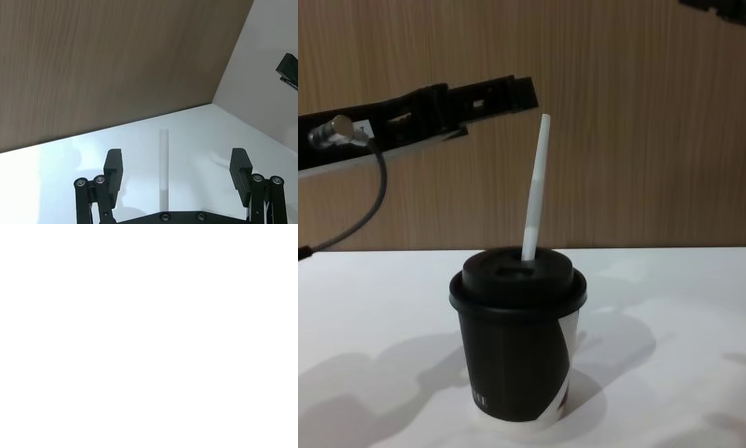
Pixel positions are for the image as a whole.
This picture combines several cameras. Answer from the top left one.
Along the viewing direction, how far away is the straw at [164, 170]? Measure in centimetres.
49 cm.
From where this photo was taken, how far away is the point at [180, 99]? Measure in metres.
0.73 m.
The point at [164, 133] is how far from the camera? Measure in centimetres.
61 cm.
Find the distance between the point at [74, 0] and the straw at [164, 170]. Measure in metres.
0.32 m.
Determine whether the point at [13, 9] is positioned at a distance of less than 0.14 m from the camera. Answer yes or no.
No.
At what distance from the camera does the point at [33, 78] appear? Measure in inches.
15 in.
